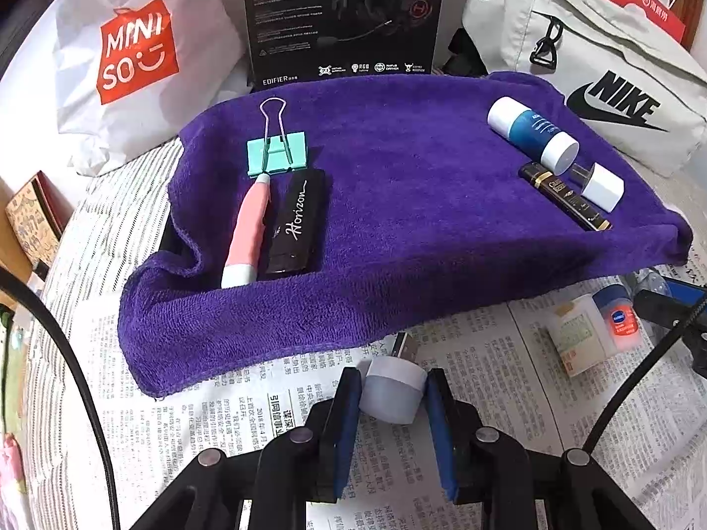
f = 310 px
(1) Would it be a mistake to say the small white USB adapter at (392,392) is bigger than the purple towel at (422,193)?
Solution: Yes
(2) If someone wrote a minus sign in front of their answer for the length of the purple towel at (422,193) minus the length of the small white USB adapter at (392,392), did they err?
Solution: Yes
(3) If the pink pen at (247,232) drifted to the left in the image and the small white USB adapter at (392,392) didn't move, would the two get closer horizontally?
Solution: No
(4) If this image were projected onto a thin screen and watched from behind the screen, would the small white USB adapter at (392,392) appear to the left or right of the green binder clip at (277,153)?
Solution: Left
